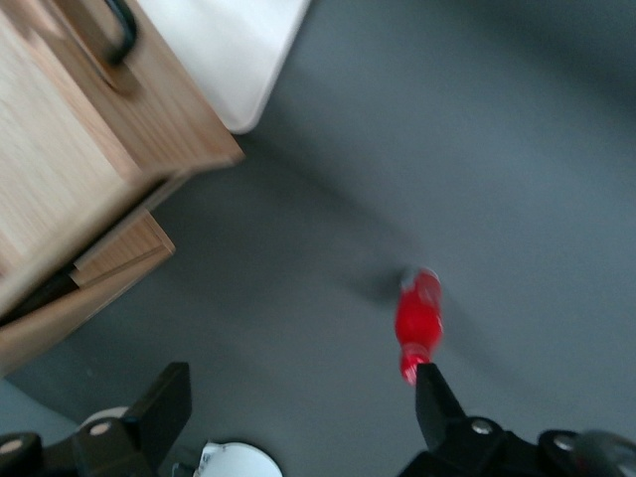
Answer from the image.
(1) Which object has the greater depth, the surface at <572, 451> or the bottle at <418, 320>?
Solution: The bottle at <418, 320>
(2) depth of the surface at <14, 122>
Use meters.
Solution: 0.251 m
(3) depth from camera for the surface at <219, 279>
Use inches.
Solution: 24.1 in
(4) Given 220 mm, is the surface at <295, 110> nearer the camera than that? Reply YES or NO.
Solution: NO
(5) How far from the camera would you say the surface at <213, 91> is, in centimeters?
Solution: 51.3 cm
